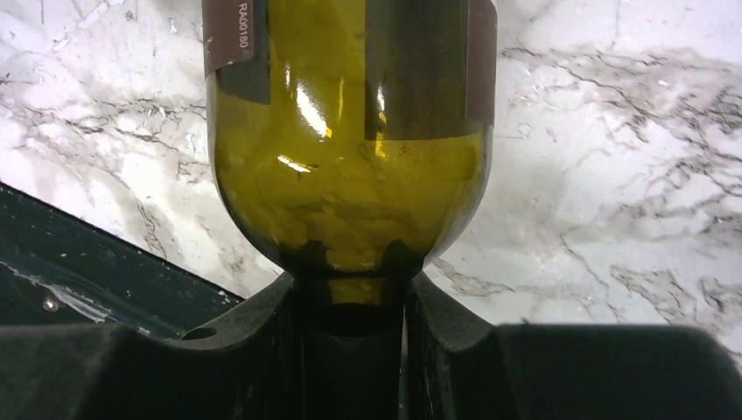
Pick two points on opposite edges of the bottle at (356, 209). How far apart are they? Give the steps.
True size ≈ 6.6 cm
Opposite edges: (227, 209), (474, 209)
Size in pixels = 474 - 227 = 247 px
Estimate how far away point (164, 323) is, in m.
0.28
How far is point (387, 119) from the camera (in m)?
0.09
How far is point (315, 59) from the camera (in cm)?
8.5
